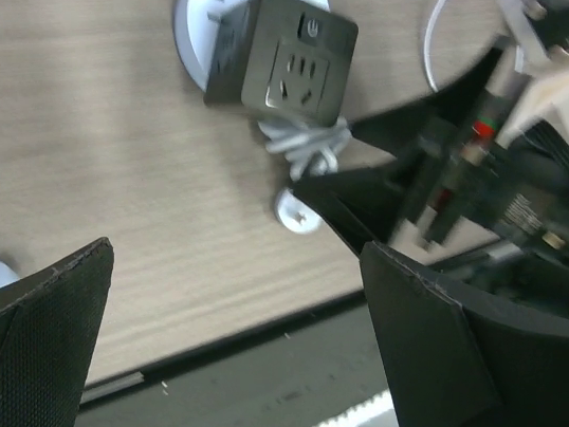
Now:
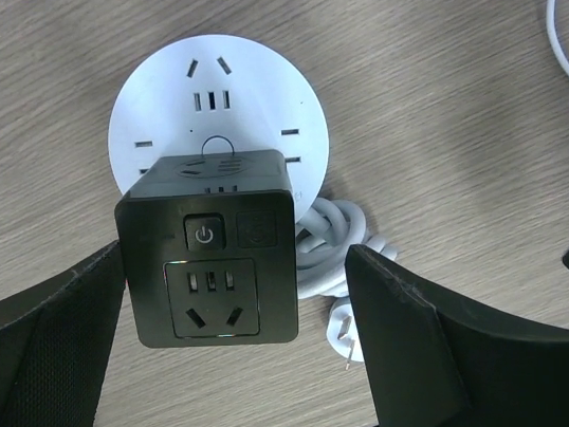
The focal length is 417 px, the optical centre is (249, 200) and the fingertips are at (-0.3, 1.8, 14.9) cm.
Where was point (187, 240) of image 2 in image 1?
[301, 30]
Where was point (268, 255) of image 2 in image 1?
[338, 61]
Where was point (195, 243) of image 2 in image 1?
[305, 34]
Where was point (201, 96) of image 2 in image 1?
out of view
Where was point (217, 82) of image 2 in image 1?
out of view
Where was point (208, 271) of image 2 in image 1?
[302, 58]
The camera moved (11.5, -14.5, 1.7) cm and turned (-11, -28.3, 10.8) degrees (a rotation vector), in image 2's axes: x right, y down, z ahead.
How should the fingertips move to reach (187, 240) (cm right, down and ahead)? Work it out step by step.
Match in image 1: (301, 30)
Lens distortion: small
With the camera's turn undone = (301, 30) rotated by (11, 28.3, -10.8) degrees = (510, -156)
Disparity in y = -156 - 240 = -396 px
Pixels from centre = -156 - 200 = -356 px
Depth = (focal length * move down - pixels from centre * move ahead) / disparity = (417 * (-14.5) - (-356) * 1.7) / (-396) = (-6046.5 - (-605.2)) / (-396) = -5441.3 / (-396) = 13.7 cm
Right of the camera = (x - centre x) * depth / focal length = (187 - 249) * 13.7 / 417 = -2.0 cm
Down from the camera = (y - centre y) * depth / focal length = (240 - 200) * 13.7 / 417 = 1.3 cm
Offset = (right, down, depth) - fingertips = (-2.0, 1.3, 13.7) - (-0.3, 1.8, 14.9) = (-1.7, -0.5, -1.2) cm
Would the fingertips close on that exact spot? maybe
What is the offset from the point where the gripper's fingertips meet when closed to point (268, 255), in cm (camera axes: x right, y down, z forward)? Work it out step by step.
Match in image 1: (338, 61)
Lens distortion: small
With the camera's turn undone = (338, 61) rotated by (11, 28.3, -10.8) degrees = (576, -137)
Disparity in y = -137 - 255 = -392 px
Pixels from centre = -137 - 200 = -337 px
Depth = (focal length * move down - pixels from centre * move ahead) / disparity = (417 * (-14.5) - (-337) * 1.7) / (-392) = (-6046.5 - (-572.9)) / (-392) = -5473.6 / (-392) = 14.0 cm
Right of the camera = (x - centre x) * depth / focal length = (268 - 249) * 14.0 / 417 = 0.6 cm
Down from the camera = (y - centre y) * depth / focal length = (255 - 200) * 14.0 / 417 = 1.8 cm
Offset = (right, down, depth) - fingertips = (0.6, 1.8, 14.0) - (-0.3, 1.8, 14.9) = (0.9, 0.0, -0.9) cm
Would the fingertips close on that exact spot? yes
